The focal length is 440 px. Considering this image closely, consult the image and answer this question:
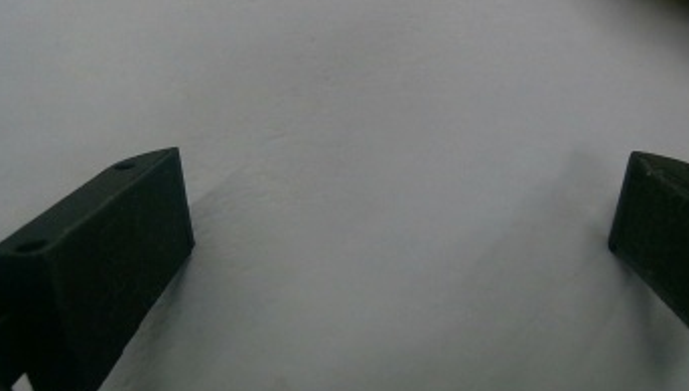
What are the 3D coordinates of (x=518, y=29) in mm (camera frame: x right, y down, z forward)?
(49, -47, 119)

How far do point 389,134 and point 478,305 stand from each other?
45 mm

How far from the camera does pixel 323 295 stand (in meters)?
0.094

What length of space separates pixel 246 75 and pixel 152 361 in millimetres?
70

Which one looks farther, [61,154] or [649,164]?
[61,154]

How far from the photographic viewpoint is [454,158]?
104 millimetres

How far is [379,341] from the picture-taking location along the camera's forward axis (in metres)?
0.090

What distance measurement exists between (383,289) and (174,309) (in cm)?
4.4

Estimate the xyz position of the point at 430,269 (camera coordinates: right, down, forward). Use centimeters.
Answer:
(1.9, 1.6, 9.5)

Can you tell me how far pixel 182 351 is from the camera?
0.299 feet

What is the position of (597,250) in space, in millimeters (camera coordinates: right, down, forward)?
(57, 12, 94)

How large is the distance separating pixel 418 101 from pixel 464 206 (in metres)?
0.030

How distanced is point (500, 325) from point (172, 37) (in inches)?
4.36

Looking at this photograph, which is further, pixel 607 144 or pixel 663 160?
pixel 607 144

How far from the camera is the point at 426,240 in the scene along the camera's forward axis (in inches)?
3.82

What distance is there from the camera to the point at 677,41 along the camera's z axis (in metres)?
0.115

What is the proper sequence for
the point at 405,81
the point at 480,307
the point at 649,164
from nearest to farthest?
the point at 649,164 < the point at 480,307 < the point at 405,81

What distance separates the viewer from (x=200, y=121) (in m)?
0.111

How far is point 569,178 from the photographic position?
0.101m

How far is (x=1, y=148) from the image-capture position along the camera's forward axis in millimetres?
110

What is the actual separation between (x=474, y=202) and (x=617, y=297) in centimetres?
3.6

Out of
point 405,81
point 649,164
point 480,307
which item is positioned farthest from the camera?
point 405,81
